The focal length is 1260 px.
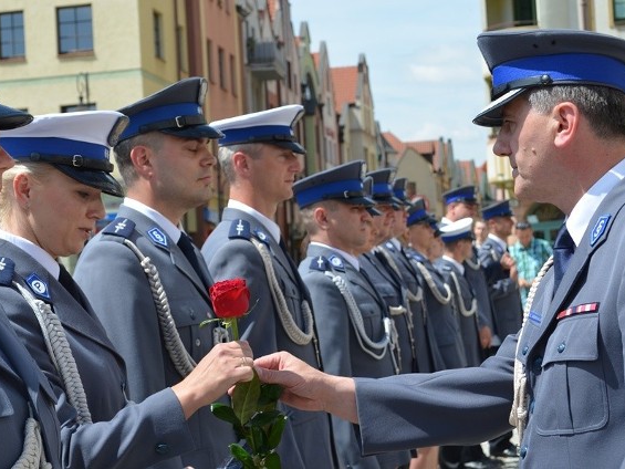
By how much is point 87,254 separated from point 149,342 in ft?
1.50

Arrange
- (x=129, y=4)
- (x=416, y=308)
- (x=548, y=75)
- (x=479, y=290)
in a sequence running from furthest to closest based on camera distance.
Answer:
(x=129, y=4)
(x=479, y=290)
(x=416, y=308)
(x=548, y=75)

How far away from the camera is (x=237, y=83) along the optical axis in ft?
136

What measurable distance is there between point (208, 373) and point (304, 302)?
2362 mm

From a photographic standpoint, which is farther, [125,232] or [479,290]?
[479,290]

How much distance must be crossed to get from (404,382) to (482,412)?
28 cm

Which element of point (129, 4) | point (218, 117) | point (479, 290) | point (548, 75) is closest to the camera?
point (548, 75)

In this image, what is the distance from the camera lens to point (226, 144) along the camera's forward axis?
6.62m

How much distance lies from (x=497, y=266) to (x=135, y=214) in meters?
9.97

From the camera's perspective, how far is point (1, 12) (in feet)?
104

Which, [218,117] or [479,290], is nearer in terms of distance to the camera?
[479,290]

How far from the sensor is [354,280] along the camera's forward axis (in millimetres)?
7990

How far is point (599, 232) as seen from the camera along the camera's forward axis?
3.43m

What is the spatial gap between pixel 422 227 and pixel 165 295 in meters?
8.42

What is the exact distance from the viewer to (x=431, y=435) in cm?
411

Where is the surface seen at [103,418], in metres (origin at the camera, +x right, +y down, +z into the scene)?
(-0.70, 0.62, 4.23)

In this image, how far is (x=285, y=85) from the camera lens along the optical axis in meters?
51.5

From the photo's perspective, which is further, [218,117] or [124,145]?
[218,117]

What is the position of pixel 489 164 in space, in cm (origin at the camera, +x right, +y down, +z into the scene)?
(652, -259, 4623)

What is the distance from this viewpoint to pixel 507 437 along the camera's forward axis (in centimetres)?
1300

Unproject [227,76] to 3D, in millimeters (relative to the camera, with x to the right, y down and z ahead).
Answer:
(-2712, -5019, 40024)

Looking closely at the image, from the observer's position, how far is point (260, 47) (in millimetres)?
43735

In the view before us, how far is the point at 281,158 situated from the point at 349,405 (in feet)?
8.58
